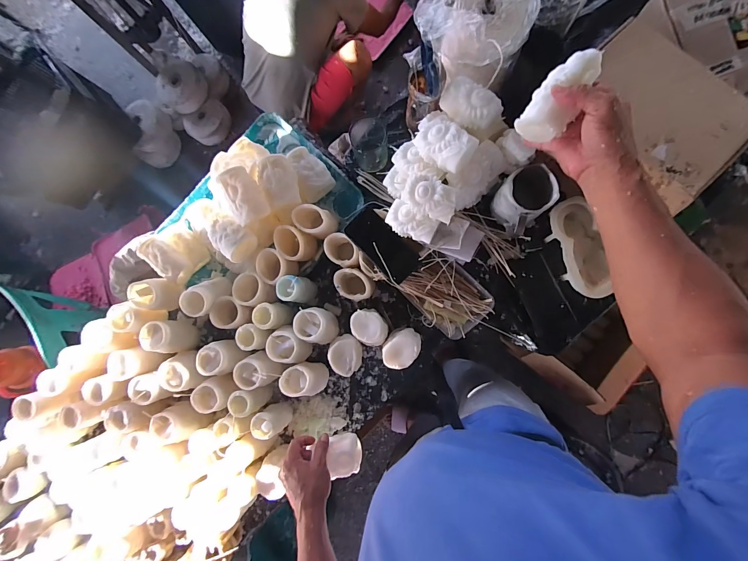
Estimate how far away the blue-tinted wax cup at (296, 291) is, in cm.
68.4
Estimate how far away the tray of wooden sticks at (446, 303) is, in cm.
63.2
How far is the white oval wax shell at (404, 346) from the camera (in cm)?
64.0
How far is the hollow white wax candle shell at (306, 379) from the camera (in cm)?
66.1
